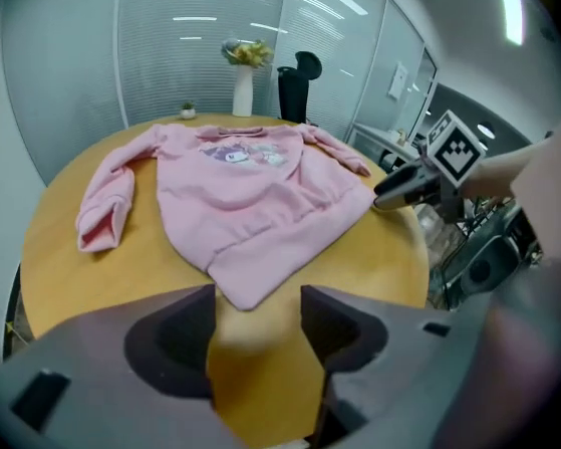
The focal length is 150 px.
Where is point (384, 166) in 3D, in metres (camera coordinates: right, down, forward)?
(1.332, -0.703, 1.655)

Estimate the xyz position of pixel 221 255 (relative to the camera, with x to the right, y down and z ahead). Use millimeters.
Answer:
(-52, 29, 128)

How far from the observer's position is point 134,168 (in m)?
0.194

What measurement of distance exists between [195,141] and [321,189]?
284 millimetres

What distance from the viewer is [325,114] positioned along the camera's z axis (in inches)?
49.44

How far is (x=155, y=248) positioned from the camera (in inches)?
4.94

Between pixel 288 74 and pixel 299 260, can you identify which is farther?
pixel 288 74

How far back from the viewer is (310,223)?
16.6cm

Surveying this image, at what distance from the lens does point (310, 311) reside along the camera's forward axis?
8.3 centimetres

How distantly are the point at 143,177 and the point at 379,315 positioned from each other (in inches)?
12.75

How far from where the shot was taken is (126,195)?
0.439 feet

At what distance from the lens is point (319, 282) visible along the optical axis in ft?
0.489

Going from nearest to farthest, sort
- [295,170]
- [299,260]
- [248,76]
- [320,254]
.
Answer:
1. [299,260]
2. [320,254]
3. [295,170]
4. [248,76]

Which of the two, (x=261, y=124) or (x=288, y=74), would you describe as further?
(x=288, y=74)

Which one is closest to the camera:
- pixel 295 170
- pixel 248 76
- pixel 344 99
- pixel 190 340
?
pixel 190 340

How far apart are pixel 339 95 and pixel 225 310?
70.92 inches

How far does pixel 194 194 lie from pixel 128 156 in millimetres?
162

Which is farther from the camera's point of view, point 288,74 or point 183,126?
point 288,74

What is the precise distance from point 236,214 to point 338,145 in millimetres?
408

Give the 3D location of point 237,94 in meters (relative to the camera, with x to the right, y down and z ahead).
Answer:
(-0.178, -0.576, 0.515)

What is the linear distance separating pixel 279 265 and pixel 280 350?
0.071 meters

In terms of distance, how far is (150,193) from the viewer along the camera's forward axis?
0.558ft

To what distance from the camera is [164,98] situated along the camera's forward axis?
62.5 cm
